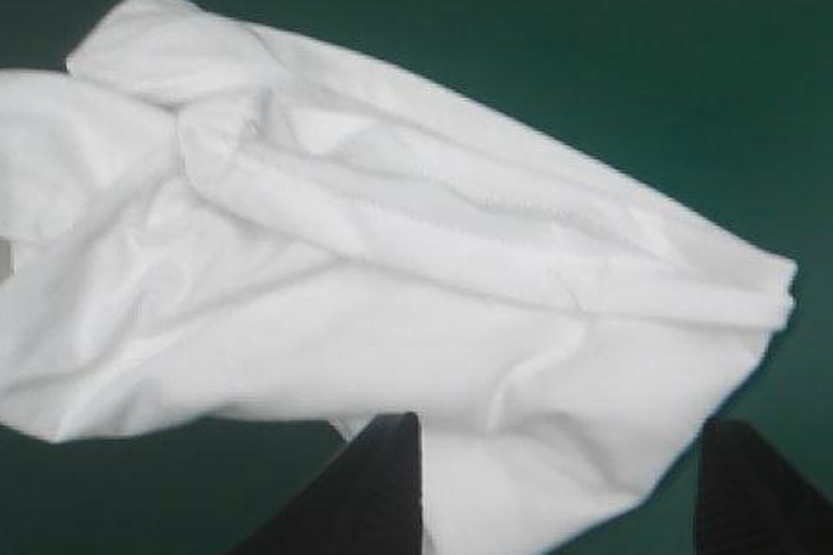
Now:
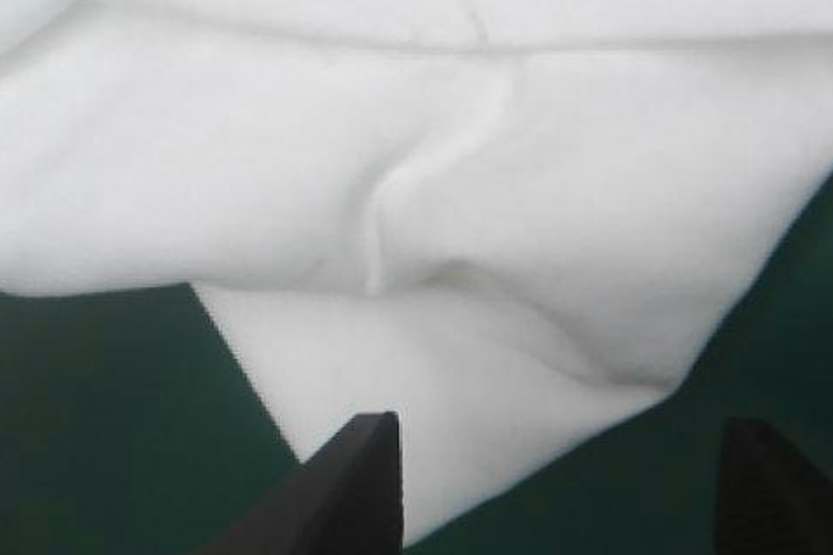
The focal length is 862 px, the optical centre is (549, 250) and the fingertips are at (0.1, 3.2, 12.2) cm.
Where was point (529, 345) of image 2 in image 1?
[567, 468]
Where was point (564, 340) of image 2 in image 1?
[589, 465]
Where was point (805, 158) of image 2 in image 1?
[724, 381]
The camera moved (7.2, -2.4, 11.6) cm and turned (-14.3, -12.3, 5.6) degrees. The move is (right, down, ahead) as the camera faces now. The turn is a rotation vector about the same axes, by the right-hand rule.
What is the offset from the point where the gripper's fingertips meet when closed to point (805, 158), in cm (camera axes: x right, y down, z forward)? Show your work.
Match in image 1: (724, 381)
Lens distortion: small
Corrected for the turn = (724, 381) rotated by (14.3, 12.3, -5.6) degrees = (930, 137)
Parallax in x = 930 - 805 = 125 px
Pixels from centre = 930 - 549 = 381 px
Depth = (focal length * move right - pixels from centre * move ahead) / parallax = (862 * 7.2 - 381 * 11.6) / 125 = (6206.4 - 4419.6) / 125 = 1786.8 / 125 = 14.3 cm
Right of the camera = (x - centre x) * depth / focal length = (805 - 549) * 14.3 / 862 = 4.2 cm
Down from the camera = (y - centre y) * depth / focal length = (158 - 250) * 14.3 / 862 = -1.5 cm
Offset = (right, down, depth) - fingertips = (4.2, -1.5, 14.3) - (0.1, 3.2, 12.2) = (4.1, -4.7, 2.1) cm
Is that point where the fingertips would close? no
